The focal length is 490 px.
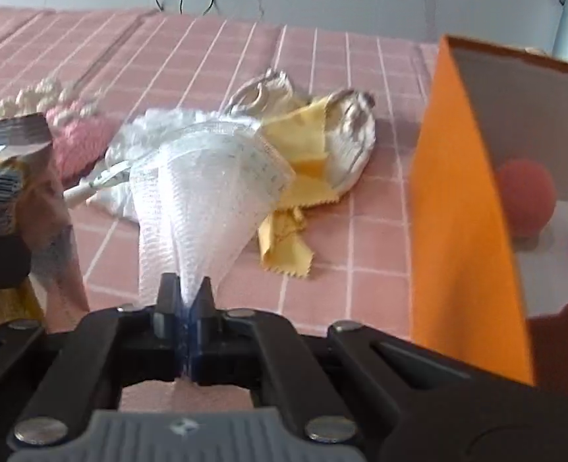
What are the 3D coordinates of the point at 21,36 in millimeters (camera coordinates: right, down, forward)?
(-335, -250, 539)

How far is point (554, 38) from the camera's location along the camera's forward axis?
4.724 feet

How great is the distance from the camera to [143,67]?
48.0cm

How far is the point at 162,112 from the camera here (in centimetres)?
36.8

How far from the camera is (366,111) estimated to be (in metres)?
0.396

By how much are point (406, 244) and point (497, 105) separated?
4.62 inches

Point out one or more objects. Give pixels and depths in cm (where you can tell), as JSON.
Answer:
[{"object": "orange box", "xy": [453, 201], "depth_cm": 23.6}, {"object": "yellow cloth", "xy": [300, 148], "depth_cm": 36.4}, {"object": "white mesh pouch", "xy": [203, 201]}, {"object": "pink ball", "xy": [524, 195], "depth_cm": 31.4}]

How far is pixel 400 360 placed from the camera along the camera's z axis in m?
0.087

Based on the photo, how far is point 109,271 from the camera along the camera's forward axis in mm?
286

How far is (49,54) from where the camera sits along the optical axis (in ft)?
1.630

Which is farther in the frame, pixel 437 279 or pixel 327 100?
pixel 327 100

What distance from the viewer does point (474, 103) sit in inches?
12.69

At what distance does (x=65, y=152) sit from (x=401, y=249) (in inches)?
9.57

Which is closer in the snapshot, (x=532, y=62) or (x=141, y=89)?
(x=532, y=62)

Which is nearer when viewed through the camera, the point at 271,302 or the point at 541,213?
the point at 271,302

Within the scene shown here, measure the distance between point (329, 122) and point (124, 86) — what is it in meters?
0.205

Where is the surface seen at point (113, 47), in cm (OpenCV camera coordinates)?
(-19.1, -20.8, 51.2)

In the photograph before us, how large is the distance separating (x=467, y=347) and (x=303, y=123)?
26.1 cm
